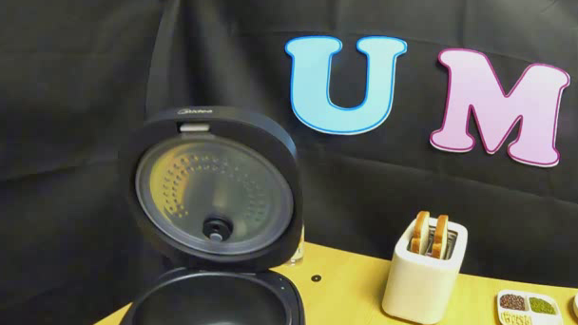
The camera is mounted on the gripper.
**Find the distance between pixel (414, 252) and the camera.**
48.8 cm

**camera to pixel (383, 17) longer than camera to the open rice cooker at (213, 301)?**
Yes

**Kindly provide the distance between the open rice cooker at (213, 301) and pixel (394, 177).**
55.5 cm

